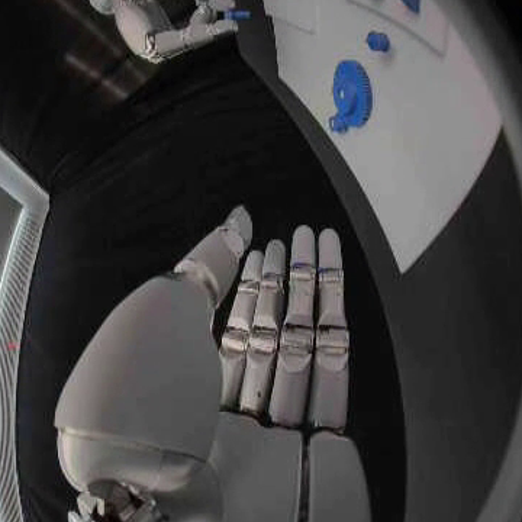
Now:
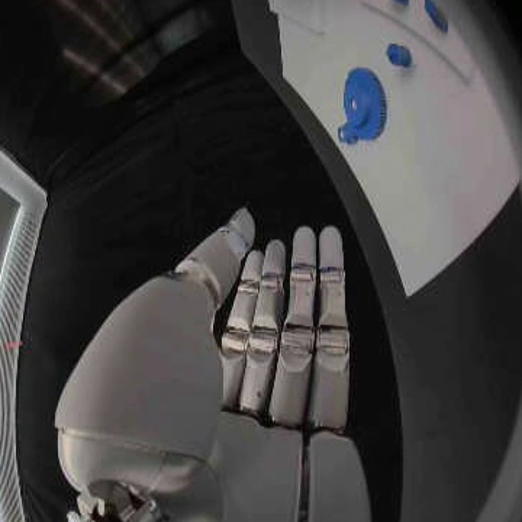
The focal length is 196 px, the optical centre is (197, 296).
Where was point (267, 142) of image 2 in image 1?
[266, 144]
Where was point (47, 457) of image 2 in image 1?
[46, 458]
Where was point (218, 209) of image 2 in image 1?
[217, 208]
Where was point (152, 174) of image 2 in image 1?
[153, 176]
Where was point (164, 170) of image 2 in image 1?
[165, 172]
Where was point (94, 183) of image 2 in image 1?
[96, 185]
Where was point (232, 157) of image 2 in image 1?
[231, 158]
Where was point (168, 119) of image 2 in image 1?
[169, 123]
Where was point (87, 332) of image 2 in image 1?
[88, 332]
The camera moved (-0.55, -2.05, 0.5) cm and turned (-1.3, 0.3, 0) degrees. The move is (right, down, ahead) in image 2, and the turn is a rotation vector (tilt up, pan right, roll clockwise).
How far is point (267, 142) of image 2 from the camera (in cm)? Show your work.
Same point in image 1: (266, 144)
Lens distortion: too large to triangulate
Depth ≈ 70.1 cm
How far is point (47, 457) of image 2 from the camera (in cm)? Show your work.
Same point in image 1: (46, 458)
Lens distortion: too large to triangulate
Depth ≈ 81.8 cm
